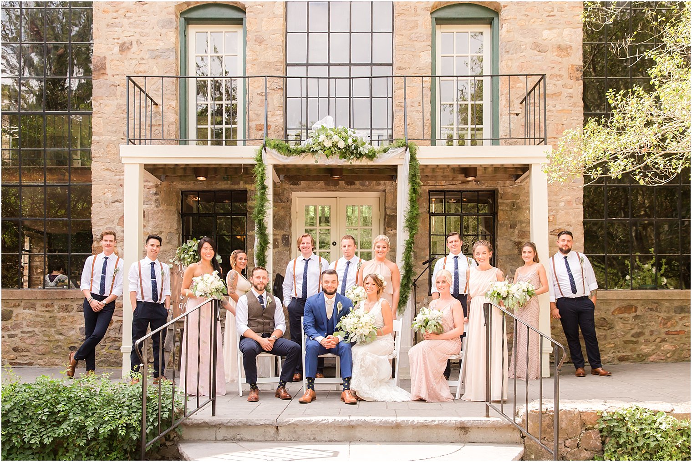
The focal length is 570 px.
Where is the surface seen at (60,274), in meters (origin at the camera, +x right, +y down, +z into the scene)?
(-4.24, 0.65, 8.50)

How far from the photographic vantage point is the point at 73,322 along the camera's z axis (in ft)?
27.5

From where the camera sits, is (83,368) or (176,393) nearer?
(176,393)

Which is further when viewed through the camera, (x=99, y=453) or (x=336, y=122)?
(x=336, y=122)

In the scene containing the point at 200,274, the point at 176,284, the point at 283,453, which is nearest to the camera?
the point at 283,453

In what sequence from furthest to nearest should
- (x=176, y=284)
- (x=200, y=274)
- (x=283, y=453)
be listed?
(x=176, y=284) > (x=200, y=274) > (x=283, y=453)

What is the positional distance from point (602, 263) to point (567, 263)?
1613 mm

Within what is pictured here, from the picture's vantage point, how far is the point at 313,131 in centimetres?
728

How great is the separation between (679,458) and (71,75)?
899cm

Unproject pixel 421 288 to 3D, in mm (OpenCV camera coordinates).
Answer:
(1149, 873, 8672)

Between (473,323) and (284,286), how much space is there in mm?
2296

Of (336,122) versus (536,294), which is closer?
(536,294)

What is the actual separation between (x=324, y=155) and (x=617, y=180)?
450 centimetres

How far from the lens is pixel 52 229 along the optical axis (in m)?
8.53

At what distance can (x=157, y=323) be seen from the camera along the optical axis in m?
6.71

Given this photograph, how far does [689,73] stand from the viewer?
220 inches

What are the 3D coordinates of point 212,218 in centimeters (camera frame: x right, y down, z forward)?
(-206, -20, 887)

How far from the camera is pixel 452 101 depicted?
8.70m

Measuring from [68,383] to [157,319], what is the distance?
44.4 inches

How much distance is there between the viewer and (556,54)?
8.48 meters

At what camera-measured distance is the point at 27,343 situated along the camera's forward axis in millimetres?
8336

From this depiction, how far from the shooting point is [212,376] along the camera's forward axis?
204 inches

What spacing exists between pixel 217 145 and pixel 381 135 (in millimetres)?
2453
